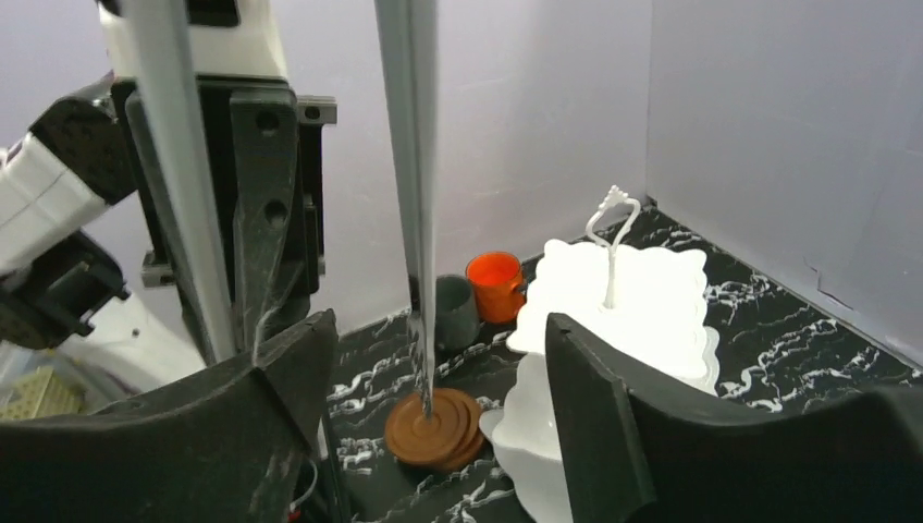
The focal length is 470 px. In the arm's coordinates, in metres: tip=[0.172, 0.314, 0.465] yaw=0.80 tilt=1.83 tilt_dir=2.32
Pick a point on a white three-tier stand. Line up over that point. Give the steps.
White three-tier stand: pixel (610, 317)
Going straight down, the gripper lands: below the image
Error right in the image ≈ 0.101 m
Error up in the image ≈ 0.187 m
Image right, in the arm's axes = (cos(yaw), sin(yaw)) = (cos(0.80), sin(0.80)) = (0.697, 0.717)
Image up, in the arm's axes = (-sin(yaw), cos(yaw)) = (-0.717, 0.697)
Move = error right × image right + error up × image up = 0.101 × (0.697, 0.717) + 0.187 × (-0.717, 0.697) = (-0.064, 0.203) m
Goal = tip + move = (0.172, 0.314) + (-0.064, 0.203) = (0.108, 0.517) m
Distance to move = √((-0.064)² + 0.203²) = 0.213 m
Lined up before the move (within 0.02 m)? 0.213 ≥ 0.02, so no
